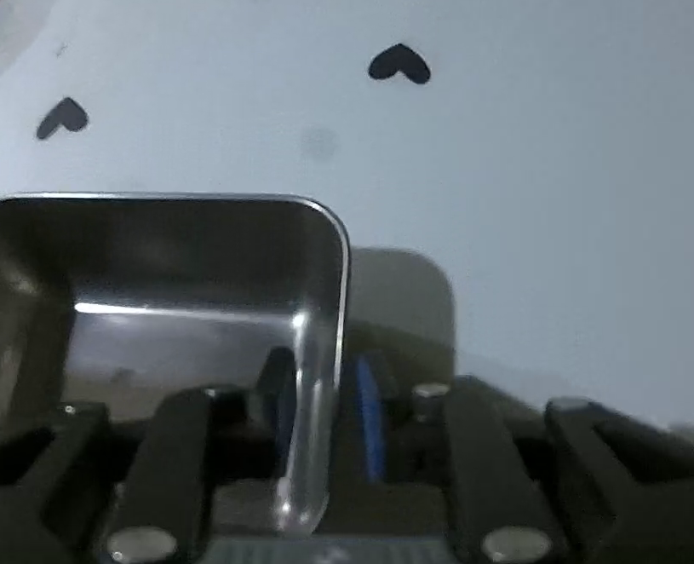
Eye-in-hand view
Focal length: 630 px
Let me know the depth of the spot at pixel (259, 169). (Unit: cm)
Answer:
Around 24.2 cm.
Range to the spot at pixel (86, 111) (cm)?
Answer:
Around 26.3 cm.
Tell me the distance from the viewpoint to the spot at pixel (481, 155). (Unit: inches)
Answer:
Around 9.5 in.
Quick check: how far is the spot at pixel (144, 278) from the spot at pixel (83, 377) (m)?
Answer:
Around 0.040 m.
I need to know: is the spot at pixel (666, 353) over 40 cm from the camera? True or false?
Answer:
False.
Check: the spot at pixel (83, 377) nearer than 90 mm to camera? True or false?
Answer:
False.
